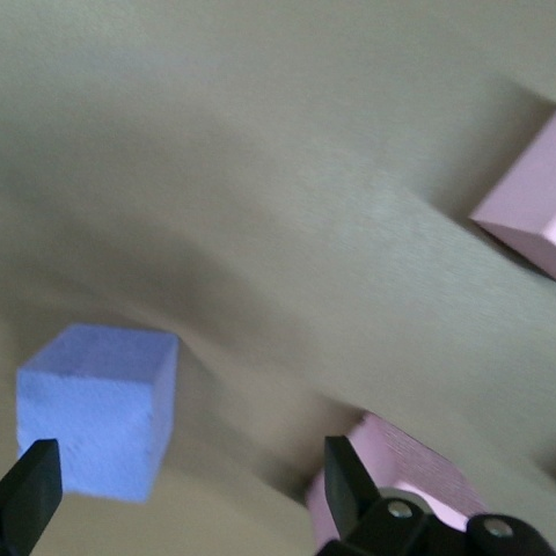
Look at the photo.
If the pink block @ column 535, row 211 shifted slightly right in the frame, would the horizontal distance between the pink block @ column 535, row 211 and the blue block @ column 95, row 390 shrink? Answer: no
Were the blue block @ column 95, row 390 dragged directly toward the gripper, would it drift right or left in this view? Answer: right
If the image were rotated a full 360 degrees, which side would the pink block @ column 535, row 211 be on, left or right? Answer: right
